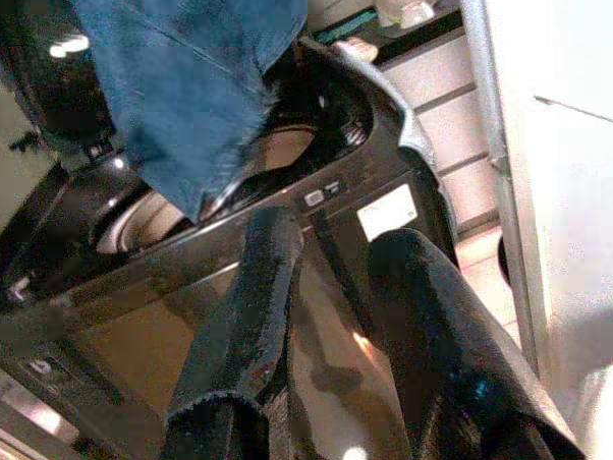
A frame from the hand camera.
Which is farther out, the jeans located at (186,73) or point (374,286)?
the jeans located at (186,73)
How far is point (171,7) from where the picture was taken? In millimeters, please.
399mm
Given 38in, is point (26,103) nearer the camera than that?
yes
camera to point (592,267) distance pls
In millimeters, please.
377mm
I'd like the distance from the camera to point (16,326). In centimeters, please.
44.2cm
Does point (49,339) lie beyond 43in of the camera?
no
